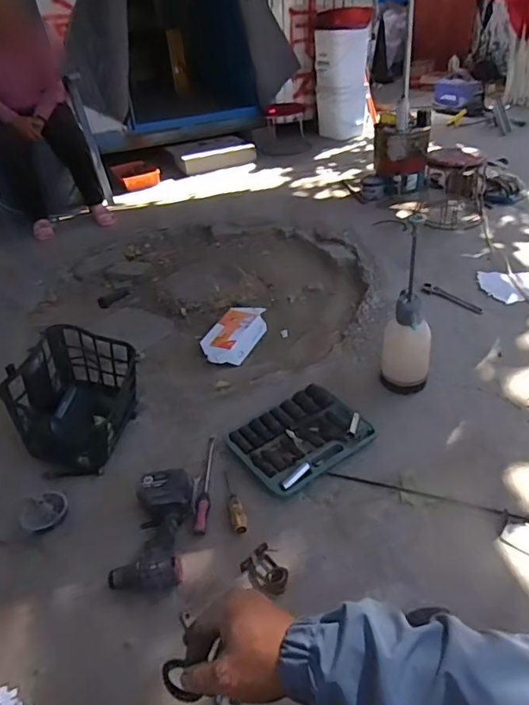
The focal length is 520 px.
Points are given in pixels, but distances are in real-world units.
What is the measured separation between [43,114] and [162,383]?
1.756 meters

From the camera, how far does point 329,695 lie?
377mm

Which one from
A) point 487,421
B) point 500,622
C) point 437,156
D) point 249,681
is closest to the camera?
point 249,681

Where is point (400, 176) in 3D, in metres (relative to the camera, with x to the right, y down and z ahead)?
(0.681, -0.882, 2.517)

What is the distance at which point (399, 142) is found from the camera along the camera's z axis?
249.2cm

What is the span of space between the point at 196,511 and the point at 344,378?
0.582m

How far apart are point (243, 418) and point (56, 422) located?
0.451m

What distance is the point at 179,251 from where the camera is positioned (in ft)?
7.488

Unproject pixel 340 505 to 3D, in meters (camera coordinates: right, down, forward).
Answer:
(0.168, 0.338, 1.160)

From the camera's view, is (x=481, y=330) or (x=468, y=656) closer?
(x=468, y=656)

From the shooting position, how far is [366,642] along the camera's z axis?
0.382m

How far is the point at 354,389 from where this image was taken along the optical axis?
4.797ft

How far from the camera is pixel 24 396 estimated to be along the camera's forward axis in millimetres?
1256

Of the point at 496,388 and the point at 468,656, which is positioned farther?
the point at 496,388

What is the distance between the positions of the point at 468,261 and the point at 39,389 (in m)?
1.535

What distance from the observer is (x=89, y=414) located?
4.336 feet

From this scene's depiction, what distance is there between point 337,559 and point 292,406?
1.400 feet

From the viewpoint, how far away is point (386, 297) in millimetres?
1733

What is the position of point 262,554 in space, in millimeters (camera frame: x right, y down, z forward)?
(-3, 402, 1062)

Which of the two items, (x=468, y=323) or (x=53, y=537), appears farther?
(x=468, y=323)

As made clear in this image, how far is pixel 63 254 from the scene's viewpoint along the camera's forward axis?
2.291 meters

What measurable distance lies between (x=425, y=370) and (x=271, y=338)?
1.712ft

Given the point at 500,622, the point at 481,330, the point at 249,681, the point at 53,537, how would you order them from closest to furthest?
the point at 249,681 → the point at 500,622 → the point at 53,537 → the point at 481,330
